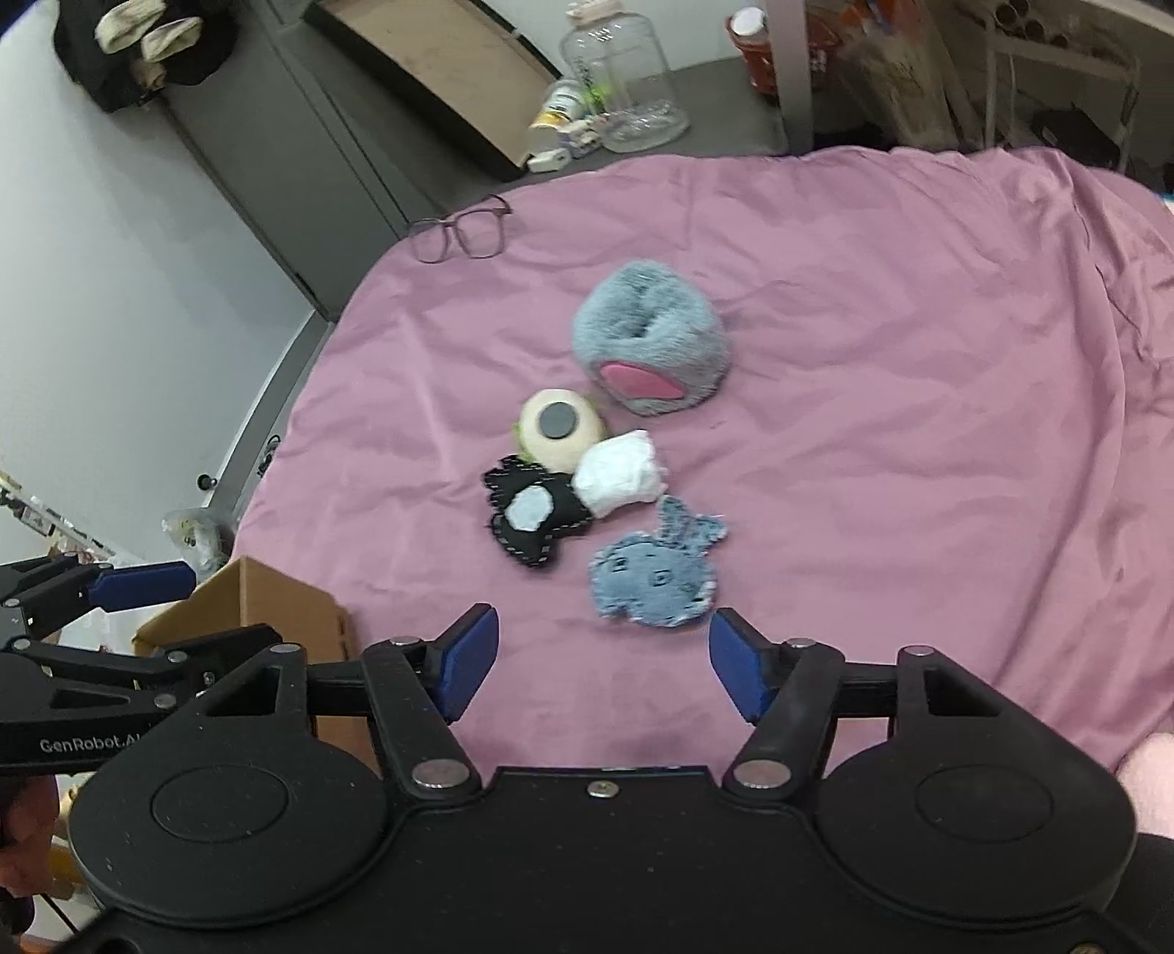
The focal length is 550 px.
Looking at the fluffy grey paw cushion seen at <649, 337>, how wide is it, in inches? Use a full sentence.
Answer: The breadth of the fluffy grey paw cushion seen at <649, 337> is about 3.8 inches.
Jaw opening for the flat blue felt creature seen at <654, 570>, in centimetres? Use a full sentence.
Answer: Width-wise, the flat blue felt creature seen at <654, 570> comes in at 5.8 centimetres.
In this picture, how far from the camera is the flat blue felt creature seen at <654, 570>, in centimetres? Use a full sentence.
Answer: Looking through the camera, the flat blue felt creature seen at <654, 570> is about 25.2 centimetres away.
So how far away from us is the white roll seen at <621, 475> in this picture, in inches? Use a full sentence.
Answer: In this image, the depth of the white roll seen at <621, 475> is roughly 11.3 inches.
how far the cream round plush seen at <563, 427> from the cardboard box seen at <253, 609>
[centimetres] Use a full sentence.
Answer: distance from the cream round plush seen at <563, 427> to the cardboard box seen at <253, 609> is roughly 20.8 centimetres
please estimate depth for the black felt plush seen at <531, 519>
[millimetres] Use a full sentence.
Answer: The camera is separated from the black felt plush seen at <531, 519> by 302 millimetres.
